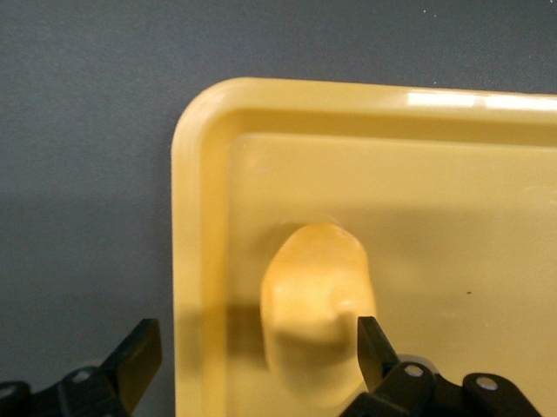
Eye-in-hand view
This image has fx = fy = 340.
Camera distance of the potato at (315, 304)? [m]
It's roughly 0.165 m from the lens.
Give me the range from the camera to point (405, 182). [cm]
Roughly 20.3 cm from the viewpoint.
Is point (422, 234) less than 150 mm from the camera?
No.
